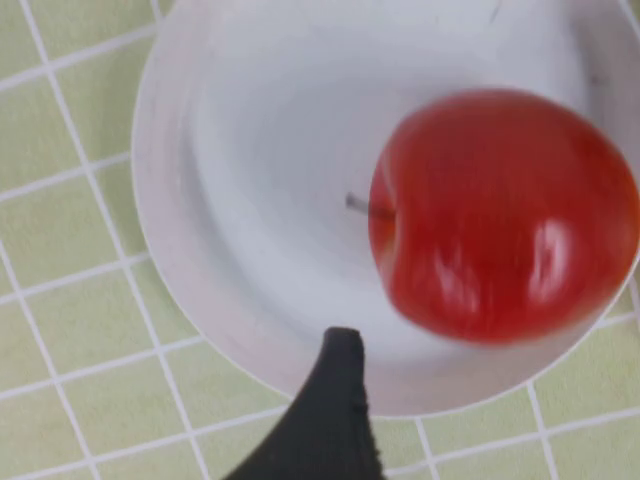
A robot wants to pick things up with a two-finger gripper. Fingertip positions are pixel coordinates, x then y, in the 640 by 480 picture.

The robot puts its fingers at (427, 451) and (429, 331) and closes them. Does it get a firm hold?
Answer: Yes

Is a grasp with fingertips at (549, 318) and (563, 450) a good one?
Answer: No

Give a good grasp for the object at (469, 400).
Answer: [[456, 358], [456, 429]]

